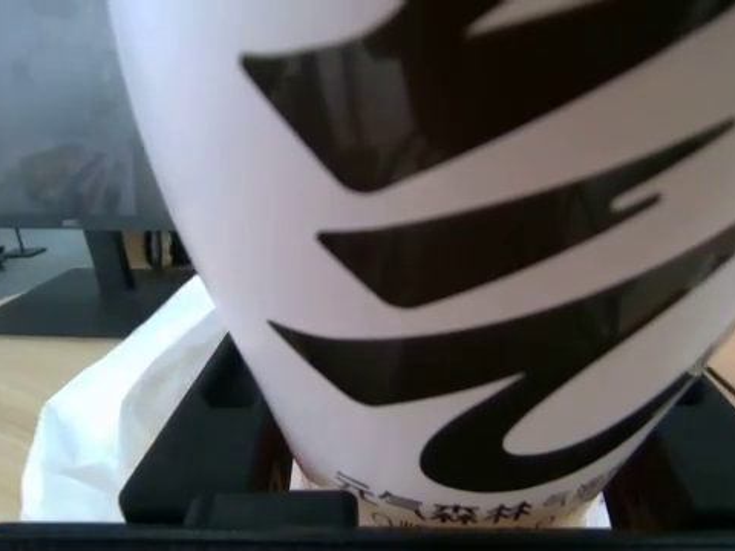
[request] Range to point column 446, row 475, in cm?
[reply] Approximately 6.9 cm
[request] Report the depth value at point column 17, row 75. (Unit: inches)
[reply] Approximately 22.5 in
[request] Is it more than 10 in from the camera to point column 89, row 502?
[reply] No
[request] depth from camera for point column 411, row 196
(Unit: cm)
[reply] Approximately 4.4 cm
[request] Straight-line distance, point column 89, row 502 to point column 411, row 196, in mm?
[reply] Approximately 217 mm
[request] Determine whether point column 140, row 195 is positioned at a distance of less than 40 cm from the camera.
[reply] No
